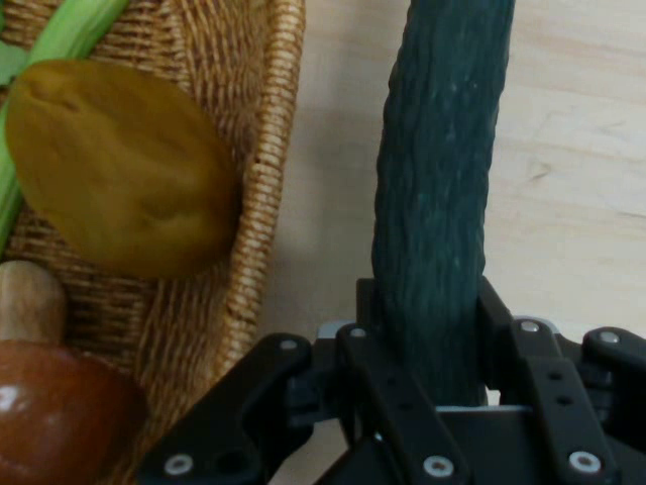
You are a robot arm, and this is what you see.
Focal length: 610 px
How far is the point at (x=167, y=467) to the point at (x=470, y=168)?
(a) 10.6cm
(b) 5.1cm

a

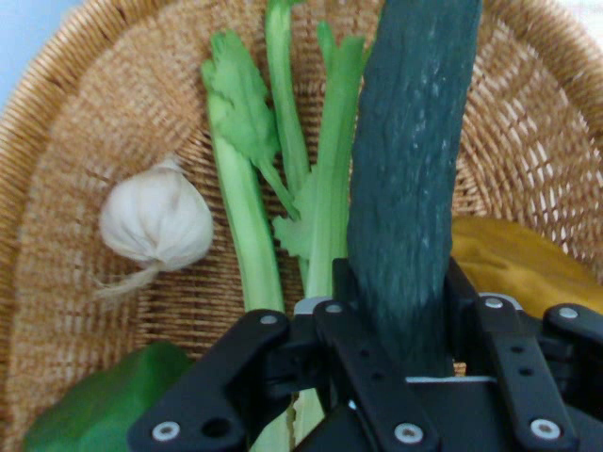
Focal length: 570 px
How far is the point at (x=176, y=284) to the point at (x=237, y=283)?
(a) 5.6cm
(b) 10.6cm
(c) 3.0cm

c

